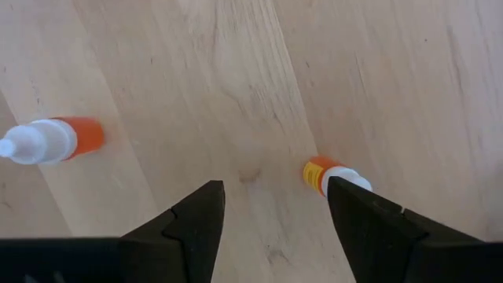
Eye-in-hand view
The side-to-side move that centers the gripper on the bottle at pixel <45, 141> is 85 mm left.
